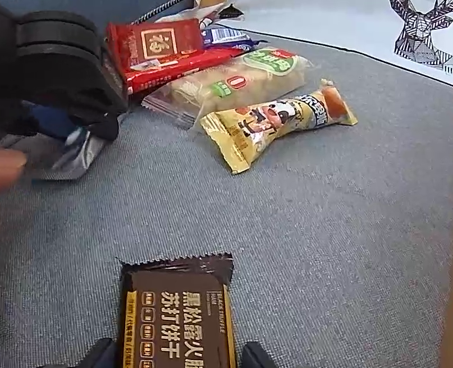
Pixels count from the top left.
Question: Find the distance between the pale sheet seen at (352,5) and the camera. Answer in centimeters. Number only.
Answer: 46.5

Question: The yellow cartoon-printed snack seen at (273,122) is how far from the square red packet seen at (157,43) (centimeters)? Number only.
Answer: 15.2

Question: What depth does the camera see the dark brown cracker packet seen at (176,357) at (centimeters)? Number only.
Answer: 11.7

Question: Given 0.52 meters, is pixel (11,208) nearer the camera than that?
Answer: yes

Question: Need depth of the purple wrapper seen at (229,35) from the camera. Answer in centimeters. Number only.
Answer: 37.3

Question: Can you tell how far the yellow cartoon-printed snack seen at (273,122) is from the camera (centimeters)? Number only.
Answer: 25.6

